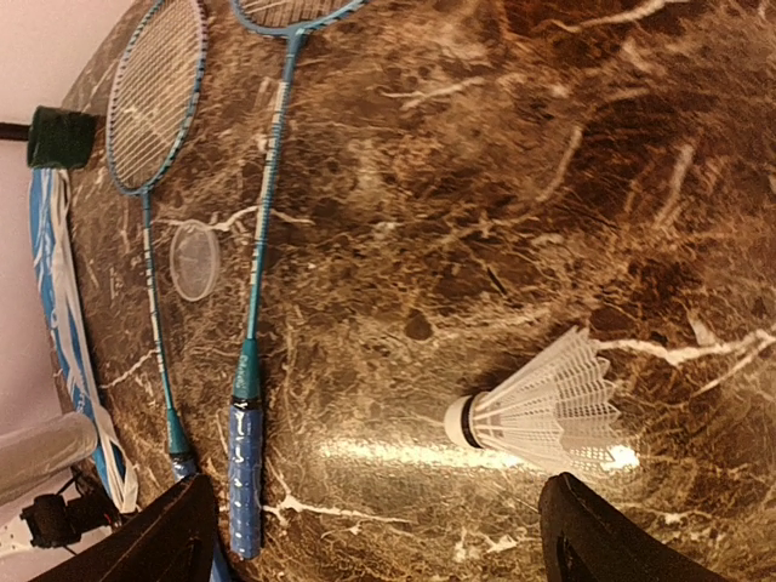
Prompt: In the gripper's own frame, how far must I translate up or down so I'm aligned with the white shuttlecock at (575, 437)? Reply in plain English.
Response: For the arm to point straight at the white shuttlecock at (575, 437), its up/down shift in gripper coordinates is 0.052 metres down.

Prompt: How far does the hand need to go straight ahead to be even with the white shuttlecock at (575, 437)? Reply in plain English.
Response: The forward offset of the white shuttlecock at (575, 437) from the gripper's fingertips along the gripper's pointing direction is 0.067 metres.

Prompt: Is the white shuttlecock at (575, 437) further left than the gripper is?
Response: No.

